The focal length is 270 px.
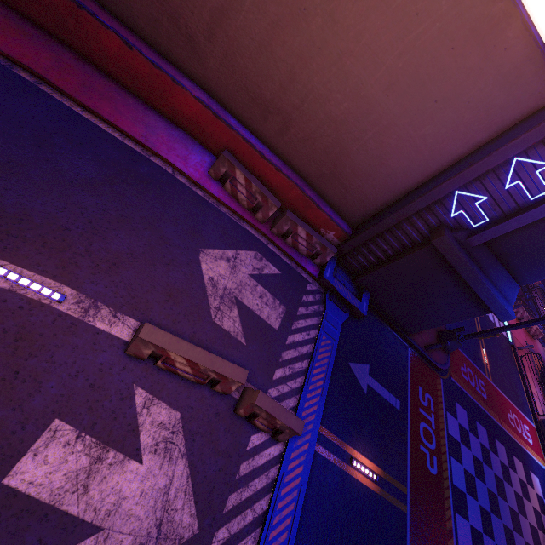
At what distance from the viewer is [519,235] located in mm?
8438

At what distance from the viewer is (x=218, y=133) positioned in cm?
893

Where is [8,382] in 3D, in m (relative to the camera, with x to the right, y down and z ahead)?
(-4.29, 1.79, 4.43)

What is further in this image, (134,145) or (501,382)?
(501,382)

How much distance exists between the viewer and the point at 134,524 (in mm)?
4637

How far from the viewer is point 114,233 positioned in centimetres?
646

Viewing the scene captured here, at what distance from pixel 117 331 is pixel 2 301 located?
1899 mm

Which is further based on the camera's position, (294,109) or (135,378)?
(294,109)

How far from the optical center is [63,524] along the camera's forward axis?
4168mm

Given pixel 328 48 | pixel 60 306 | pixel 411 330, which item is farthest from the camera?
pixel 411 330

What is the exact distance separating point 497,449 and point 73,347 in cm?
1886

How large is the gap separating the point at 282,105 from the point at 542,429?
2538 cm

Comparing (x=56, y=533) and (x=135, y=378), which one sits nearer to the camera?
(x=56, y=533)

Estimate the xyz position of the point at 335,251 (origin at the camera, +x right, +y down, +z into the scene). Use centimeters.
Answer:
(232, -77, 1011)

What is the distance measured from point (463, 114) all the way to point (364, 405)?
30.1 ft

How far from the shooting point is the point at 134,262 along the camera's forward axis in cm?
646

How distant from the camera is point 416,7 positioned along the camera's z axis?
6.22 meters

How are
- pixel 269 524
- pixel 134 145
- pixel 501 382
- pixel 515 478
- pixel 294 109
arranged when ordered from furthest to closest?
pixel 501 382 > pixel 515 478 > pixel 294 109 > pixel 134 145 > pixel 269 524

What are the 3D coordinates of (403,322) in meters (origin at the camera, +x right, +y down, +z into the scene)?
(5.76, 2.20, 12.02)

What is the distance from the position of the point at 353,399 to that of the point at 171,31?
12.2m

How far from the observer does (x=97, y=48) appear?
25.0 ft

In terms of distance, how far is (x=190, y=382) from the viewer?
6.12 metres

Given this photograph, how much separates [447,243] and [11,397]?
36.3ft
